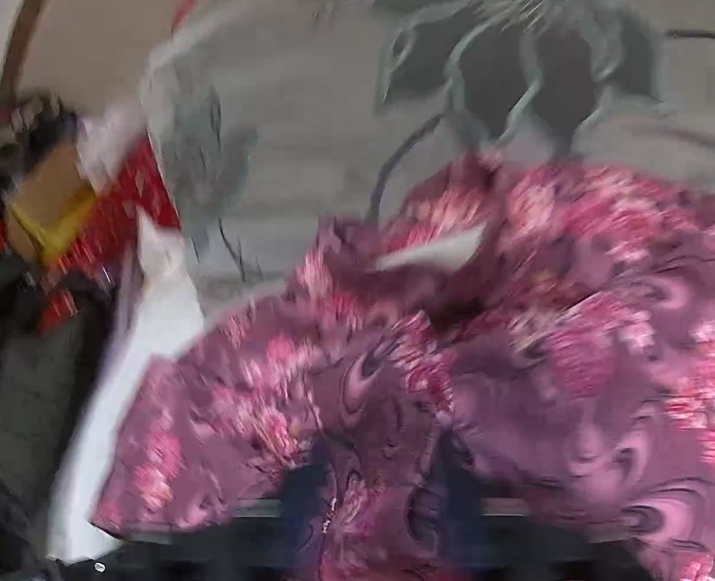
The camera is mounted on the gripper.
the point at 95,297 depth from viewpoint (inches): 21
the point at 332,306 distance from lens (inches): 8
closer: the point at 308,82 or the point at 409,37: point at 409,37
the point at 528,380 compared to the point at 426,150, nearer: point at 528,380
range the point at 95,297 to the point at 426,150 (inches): 25
